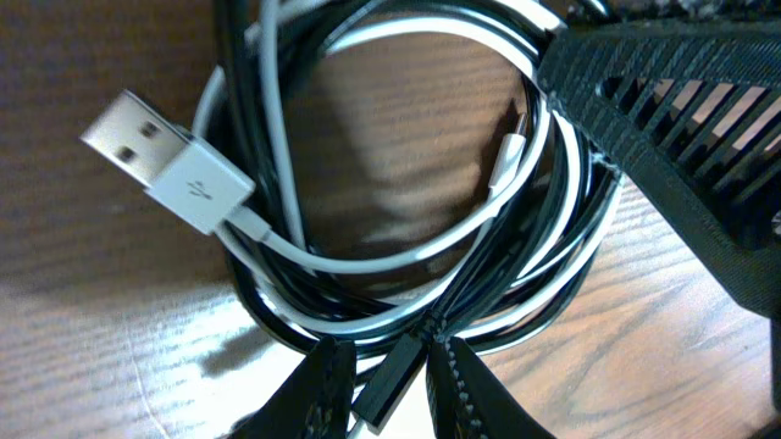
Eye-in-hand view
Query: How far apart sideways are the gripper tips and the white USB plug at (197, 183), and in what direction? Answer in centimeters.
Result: 3.5 cm to the left.
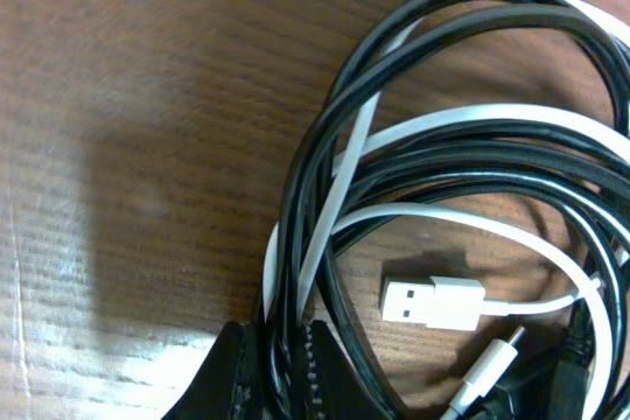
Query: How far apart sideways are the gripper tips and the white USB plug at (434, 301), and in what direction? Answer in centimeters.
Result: 4.5 cm to the right.
